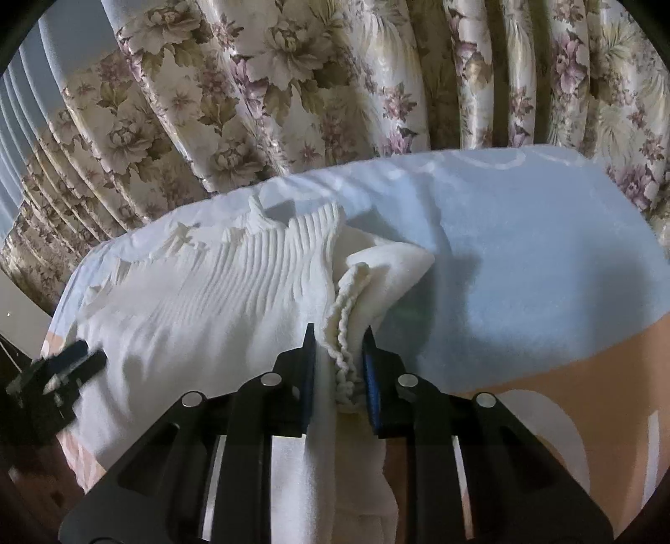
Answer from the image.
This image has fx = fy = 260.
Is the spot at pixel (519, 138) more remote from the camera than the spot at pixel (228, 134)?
no
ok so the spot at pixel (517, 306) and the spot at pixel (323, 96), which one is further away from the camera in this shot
spot at pixel (323, 96)
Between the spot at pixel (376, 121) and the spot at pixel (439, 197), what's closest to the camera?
spot at pixel (439, 197)
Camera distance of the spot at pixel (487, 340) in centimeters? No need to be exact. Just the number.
13
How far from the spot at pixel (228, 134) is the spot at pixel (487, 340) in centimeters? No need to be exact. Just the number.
58
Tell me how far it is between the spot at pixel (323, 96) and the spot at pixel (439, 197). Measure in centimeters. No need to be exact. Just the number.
34
